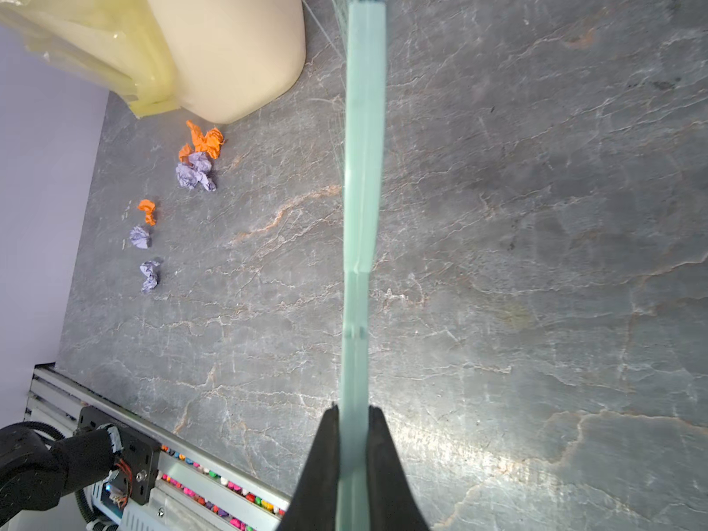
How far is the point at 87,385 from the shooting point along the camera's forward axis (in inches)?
19.68

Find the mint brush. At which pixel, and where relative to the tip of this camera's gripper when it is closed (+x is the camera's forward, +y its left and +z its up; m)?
(362,184), offset (-0.018, -0.004, 0.067)

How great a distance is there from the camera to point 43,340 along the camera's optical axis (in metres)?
0.599

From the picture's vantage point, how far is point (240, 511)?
1.091 feet

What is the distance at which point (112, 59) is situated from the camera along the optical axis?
270 mm

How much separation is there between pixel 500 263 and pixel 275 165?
0.894 ft

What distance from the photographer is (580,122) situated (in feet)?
0.750

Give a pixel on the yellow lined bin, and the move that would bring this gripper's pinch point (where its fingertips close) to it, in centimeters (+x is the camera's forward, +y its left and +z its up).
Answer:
[233,56], offset (21.1, 12.5, 25.5)

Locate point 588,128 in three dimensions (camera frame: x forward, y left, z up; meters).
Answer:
(0.226, -0.178, 0.098)

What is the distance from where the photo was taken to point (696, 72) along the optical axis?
7.94 inches

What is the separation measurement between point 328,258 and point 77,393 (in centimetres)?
52.8

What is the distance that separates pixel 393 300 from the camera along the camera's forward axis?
27.9 centimetres

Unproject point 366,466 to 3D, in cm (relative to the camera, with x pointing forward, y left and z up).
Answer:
(7.2, -0.3, -4.4)

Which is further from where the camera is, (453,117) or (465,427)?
(453,117)

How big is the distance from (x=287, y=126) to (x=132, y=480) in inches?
18.83

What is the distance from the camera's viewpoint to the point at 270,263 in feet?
1.148

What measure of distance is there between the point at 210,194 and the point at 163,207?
11.1 cm

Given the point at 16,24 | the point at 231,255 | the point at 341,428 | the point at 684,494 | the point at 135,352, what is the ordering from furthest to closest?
the point at 135,352
the point at 231,255
the point at 16,24
the point at 684,494
the point at 341,428

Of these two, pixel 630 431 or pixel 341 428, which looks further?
pixel 630 431
